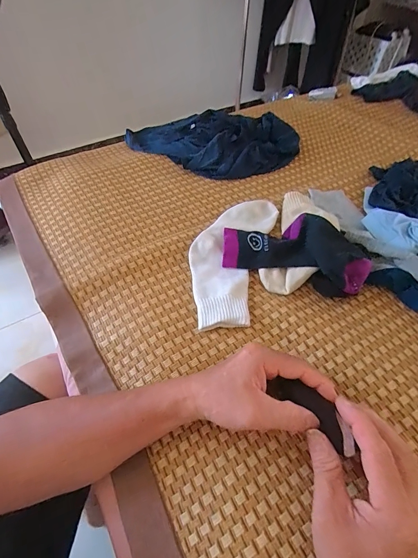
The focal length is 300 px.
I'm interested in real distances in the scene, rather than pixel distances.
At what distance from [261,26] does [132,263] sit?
1.728 m

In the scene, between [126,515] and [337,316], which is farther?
[337,316]

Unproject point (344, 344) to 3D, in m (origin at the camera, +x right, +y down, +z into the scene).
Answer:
(0.175, 0.085, 0.385)

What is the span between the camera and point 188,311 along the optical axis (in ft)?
1.408

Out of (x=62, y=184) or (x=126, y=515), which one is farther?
(x=62, y=184)

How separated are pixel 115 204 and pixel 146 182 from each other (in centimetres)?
8.6

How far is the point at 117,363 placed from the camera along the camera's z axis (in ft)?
1.303

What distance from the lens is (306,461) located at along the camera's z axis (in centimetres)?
32.0

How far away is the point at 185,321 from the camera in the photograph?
0.419 metres

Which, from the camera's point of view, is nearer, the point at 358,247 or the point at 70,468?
the point at 70,468

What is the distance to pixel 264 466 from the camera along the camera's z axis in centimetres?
31.7

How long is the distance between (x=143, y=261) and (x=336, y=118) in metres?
0.640

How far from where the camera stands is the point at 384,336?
1.315ft

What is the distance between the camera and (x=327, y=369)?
1.230ft

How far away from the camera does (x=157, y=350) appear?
0.393m

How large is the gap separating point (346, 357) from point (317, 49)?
1.854 m

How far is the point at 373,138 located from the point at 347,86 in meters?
0.300

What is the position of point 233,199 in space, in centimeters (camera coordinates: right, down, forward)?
(4.9, -15.6, 58.4)

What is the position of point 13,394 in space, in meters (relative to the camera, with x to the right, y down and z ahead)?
(-0.270, 0.159, 0.412)

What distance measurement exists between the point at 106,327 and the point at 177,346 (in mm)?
110

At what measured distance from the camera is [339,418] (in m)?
0.287

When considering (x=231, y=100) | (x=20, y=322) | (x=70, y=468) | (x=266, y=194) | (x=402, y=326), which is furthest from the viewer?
(x=231, y=100)

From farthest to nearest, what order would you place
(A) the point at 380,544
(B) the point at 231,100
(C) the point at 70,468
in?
(B) the point at 231,100 → (C) the point at 70,468 → (A) the point at 380,544
